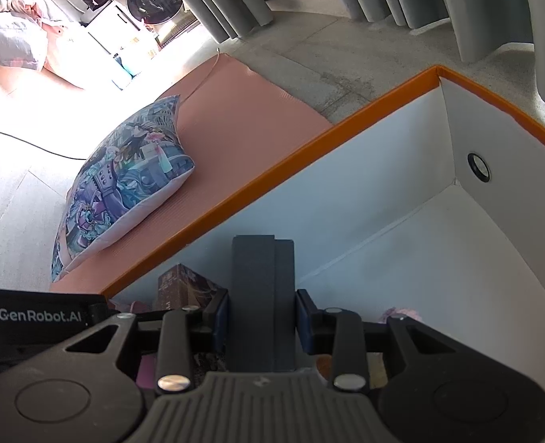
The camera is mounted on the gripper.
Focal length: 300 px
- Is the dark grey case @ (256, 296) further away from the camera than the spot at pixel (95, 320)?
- Yes
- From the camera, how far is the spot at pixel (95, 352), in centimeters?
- It's roughly 6.8 cm from the lens.
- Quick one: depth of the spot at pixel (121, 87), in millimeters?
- I'd estimate 2102 mm.
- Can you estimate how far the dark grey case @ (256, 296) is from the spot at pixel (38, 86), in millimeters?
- Close to 1616 mm.
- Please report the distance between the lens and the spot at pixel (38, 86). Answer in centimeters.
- 103.0 cm or so.
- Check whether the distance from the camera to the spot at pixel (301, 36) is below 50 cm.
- No
